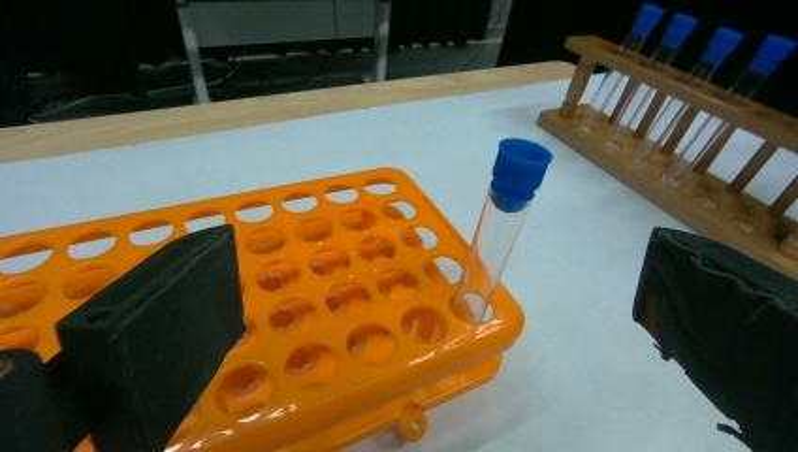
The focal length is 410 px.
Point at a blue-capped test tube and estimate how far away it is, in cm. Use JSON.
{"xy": [524, 157], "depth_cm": 12.1}
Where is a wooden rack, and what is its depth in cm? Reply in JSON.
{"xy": [710, 202], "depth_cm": 31.3}
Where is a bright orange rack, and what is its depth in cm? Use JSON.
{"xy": [356, 353], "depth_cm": 15.4}
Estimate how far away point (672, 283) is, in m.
0.076
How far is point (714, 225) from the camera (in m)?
0.293
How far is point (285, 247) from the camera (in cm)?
18.2
